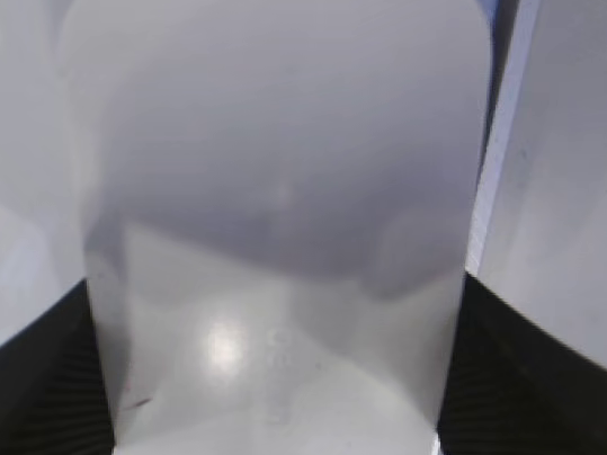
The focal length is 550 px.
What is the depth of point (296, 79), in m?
0.082
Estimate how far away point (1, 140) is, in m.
0.129
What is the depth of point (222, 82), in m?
0.082
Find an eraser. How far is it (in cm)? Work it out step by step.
Position in the image: (279, 169)
Opposite edges: (86, 206), (472, 206)
Apparent size = 472 - 86 = 386 px
Physical size: about 6.2 cm
Depth = focal length * physical size / apparent size = 550 * 6.2 / 386 = 8.8 cm
